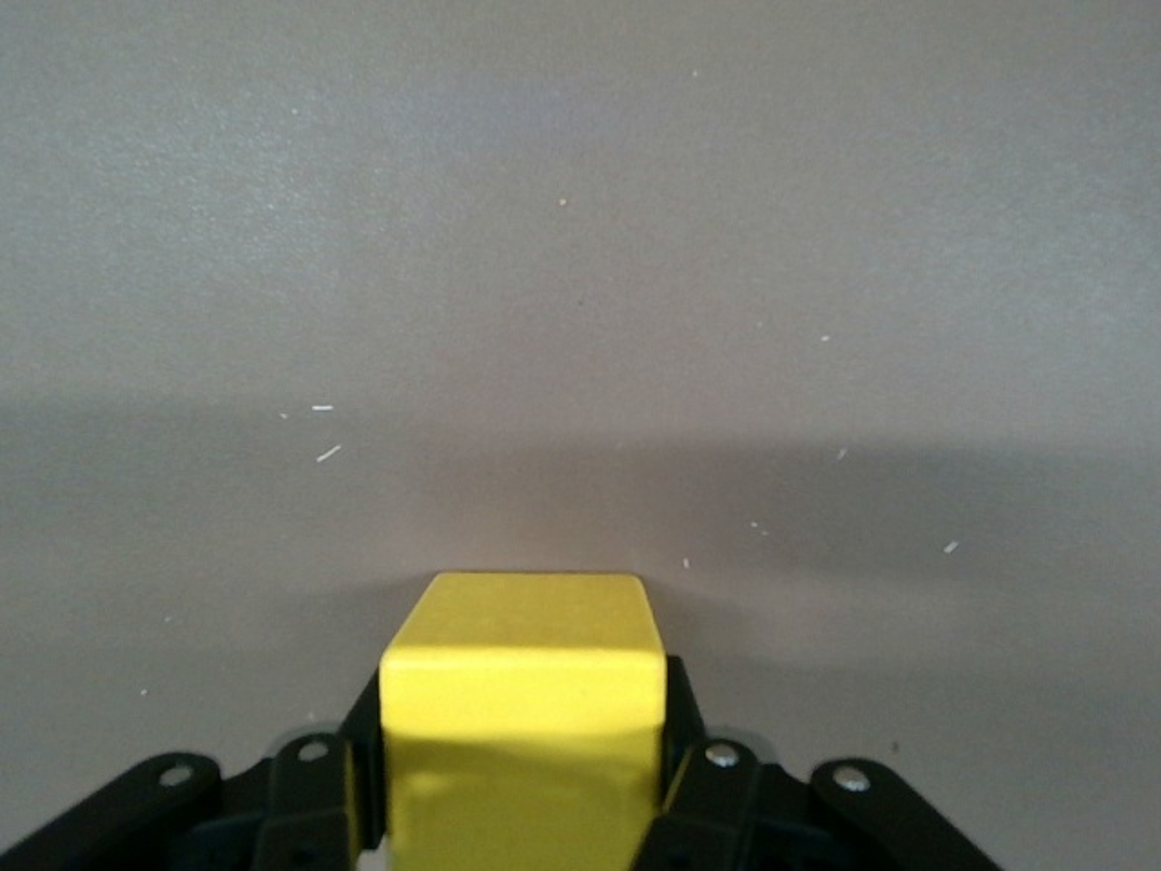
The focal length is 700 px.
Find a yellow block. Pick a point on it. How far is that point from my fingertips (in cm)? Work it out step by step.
Where the fingertips would meet: pixel (538, 694), depth: about 16.4 cm
Yellow block: pixel (521, 681), depth: about 12.2 cm
Forward = object depth - fingertip depth = 12.2 - 16.4 = -4.2 cm
Right of the fingertips: about 0.0 cm
Down from the fingertips: about -1.7 cm
Total distance = sqrt(forward^2 + right^2 + down^2) = sqrt((-4.2)^2 + 0.0^2 + (-1.7)^2) = 4.5 cm
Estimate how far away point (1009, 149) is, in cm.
15.1
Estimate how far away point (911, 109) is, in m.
0.15
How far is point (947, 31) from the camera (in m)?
0.15
